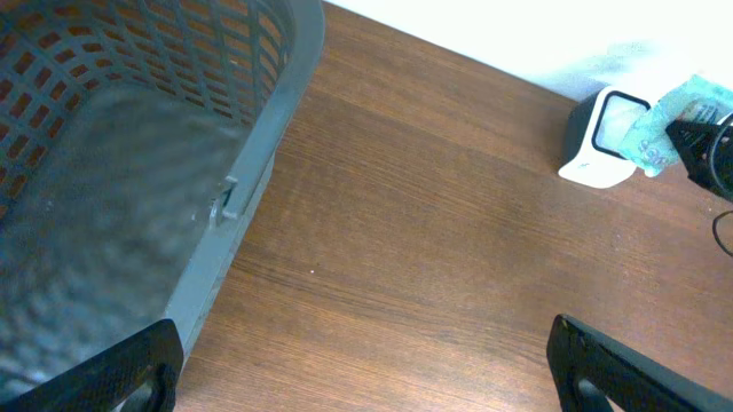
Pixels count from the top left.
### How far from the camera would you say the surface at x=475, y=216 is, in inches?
20.9 inches

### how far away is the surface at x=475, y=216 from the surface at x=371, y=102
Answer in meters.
0.224 meters

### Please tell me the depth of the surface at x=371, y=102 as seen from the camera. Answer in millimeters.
542 millimeters

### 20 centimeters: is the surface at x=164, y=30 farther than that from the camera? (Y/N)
Y

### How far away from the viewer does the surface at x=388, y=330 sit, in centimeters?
47.6 centimeters

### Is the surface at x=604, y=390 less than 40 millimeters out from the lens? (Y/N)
N

